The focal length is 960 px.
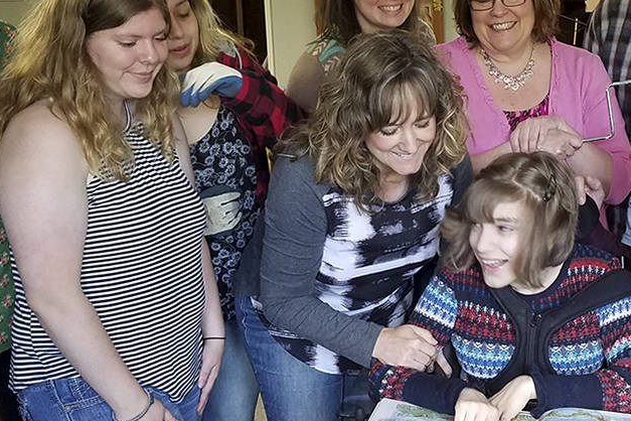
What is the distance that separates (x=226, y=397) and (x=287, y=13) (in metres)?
6.37

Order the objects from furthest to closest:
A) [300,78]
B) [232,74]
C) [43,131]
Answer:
1. [300,78]
2. [232,74]
3. [43,131]

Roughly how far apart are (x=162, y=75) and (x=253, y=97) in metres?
0.31

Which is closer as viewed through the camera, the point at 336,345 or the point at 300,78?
the point at 336,345

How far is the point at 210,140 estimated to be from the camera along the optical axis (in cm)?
206

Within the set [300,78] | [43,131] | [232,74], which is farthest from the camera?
[300,78]

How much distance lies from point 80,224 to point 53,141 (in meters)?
0.14

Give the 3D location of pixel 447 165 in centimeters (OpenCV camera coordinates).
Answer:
(26, -9, 186)

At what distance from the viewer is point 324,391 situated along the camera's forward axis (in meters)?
1.95

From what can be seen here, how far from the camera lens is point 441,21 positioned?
7.78 meters

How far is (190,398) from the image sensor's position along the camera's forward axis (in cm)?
192

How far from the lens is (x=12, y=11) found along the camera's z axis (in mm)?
8933

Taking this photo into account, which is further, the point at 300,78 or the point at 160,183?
the point at 300,78

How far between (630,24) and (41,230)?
1654 mm

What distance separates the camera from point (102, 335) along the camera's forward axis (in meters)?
1.64

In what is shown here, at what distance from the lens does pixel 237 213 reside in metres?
2.09

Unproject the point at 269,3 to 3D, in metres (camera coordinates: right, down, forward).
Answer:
(-0.38, -1.73, 8.23)

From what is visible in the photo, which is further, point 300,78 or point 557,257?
point 300,78

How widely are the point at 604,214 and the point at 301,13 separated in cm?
614

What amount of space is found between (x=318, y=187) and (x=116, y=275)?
40cm

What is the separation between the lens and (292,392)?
1945 mm

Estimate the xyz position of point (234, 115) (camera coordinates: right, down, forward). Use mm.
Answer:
(-169, -201, 2091)

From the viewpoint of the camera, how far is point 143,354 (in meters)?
1.76
